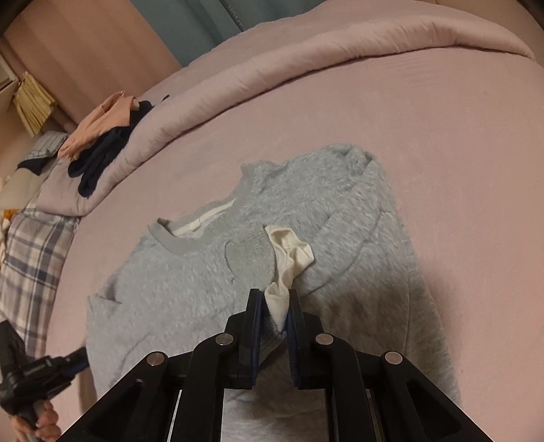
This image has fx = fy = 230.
i need the depth for point (363,144)
Round it. Tell me briefly.
0.21 meters from the camera.

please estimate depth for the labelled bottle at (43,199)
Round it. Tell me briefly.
There isn't a labelled bottle in this view.

Point to the sweater, then give the depth in m.
(201,299), 0.18 meters

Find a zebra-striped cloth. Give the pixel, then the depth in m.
I can't see the zebra-striped cloth here.

Pick the farther one: point (176,317) or point (310,409). Tell me briefly.
Point (176,317) is farther.

Is a rolled pink duvet visible?
Yes.

